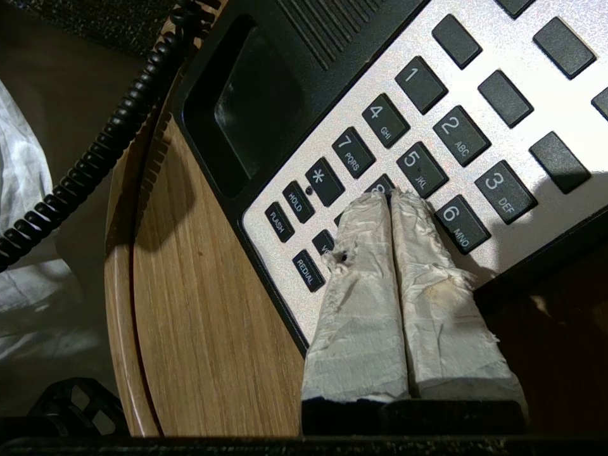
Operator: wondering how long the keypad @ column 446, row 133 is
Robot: 0.015 m.
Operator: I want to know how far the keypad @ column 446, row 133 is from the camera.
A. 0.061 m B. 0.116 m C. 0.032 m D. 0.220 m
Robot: B
